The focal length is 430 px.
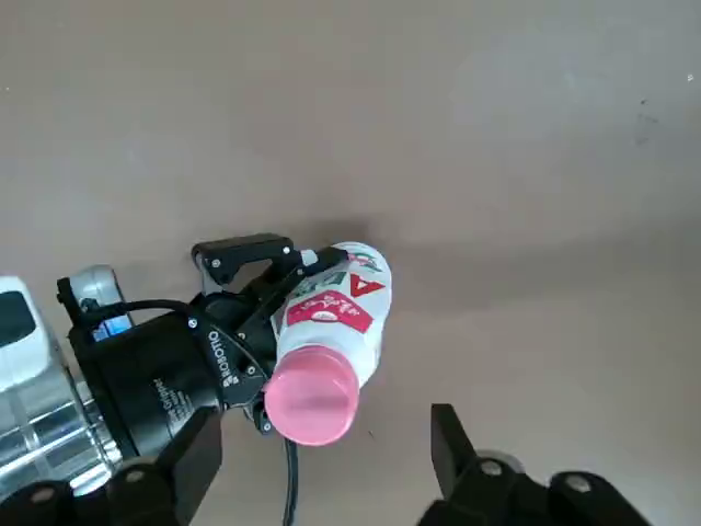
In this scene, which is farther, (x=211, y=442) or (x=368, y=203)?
(x=368, y=203)

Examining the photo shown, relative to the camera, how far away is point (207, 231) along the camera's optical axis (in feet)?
1.221

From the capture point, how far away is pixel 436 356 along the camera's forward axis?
1.243 feet

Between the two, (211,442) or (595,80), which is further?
(595,80)

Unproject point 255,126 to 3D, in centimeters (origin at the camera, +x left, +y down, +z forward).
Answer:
(7.9, -11.4, 34.7)

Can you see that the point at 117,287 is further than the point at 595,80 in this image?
No

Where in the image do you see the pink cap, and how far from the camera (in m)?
(312, 397), 0.181 m

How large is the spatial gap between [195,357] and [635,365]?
0.358 meters

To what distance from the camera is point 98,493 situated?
0.102 meters

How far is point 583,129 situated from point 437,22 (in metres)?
0.138

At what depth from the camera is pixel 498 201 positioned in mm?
342

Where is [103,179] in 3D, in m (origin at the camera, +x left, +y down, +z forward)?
(0.219, -0.075, 0.370)

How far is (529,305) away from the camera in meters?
0.360

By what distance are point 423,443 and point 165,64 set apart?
40.3 cm

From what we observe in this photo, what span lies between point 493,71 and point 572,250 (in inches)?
6.13

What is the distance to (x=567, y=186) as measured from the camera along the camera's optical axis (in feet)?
1.099

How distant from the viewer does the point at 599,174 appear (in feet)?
1.085

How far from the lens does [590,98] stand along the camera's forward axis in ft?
1.045
